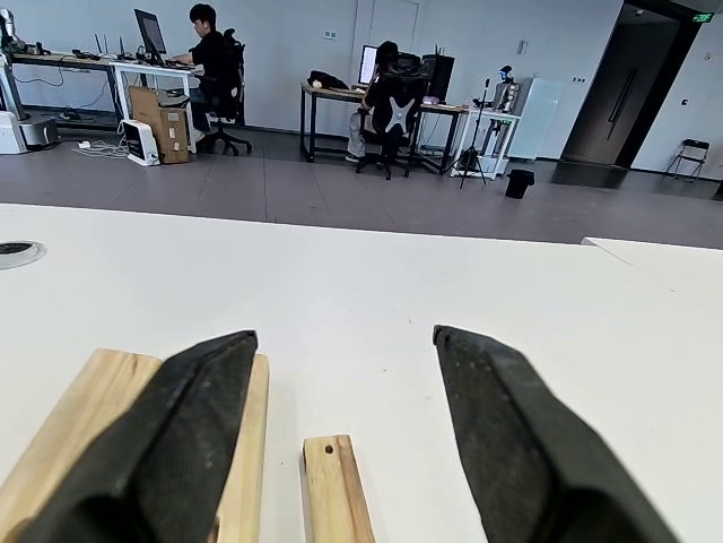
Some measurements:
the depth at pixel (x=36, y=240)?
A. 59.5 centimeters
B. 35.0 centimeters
B.
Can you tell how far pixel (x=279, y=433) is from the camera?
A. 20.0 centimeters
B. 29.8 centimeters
A.
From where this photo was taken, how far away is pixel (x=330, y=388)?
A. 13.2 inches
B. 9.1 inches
B.
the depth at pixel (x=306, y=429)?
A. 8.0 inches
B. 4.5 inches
A.
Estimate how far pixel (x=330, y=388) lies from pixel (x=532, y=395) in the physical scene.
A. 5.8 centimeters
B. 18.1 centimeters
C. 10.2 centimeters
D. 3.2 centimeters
B.
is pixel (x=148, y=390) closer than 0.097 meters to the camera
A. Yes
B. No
A.
